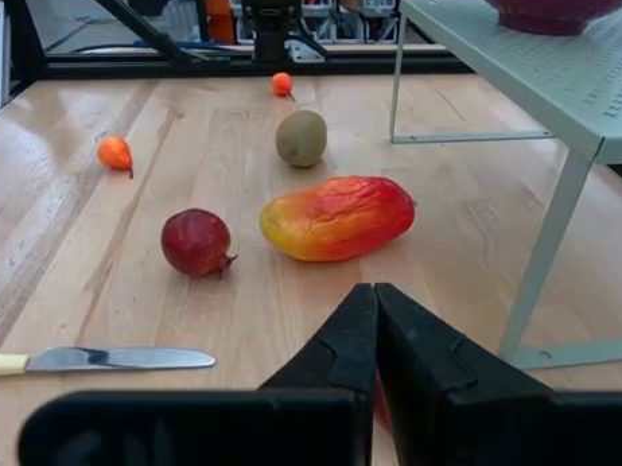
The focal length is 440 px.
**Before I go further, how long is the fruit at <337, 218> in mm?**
114 mm.

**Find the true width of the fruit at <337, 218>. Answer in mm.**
61 mm.

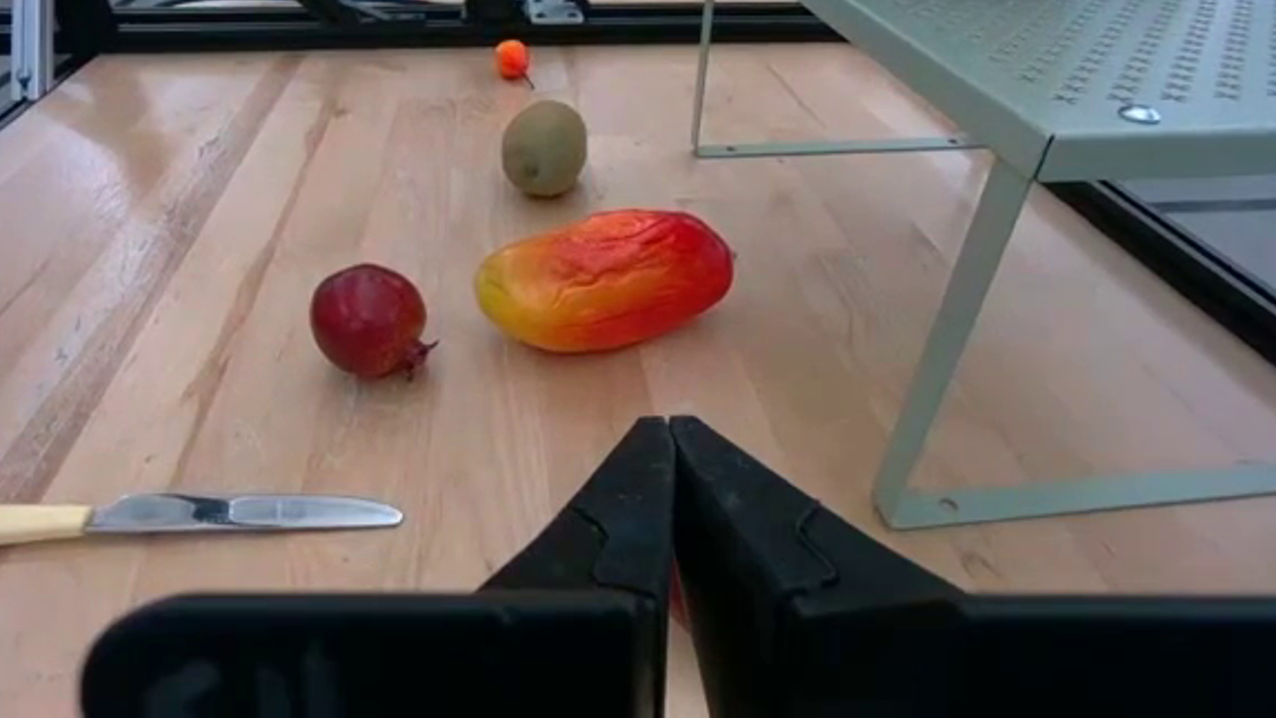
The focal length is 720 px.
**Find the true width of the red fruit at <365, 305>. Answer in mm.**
46 mm.

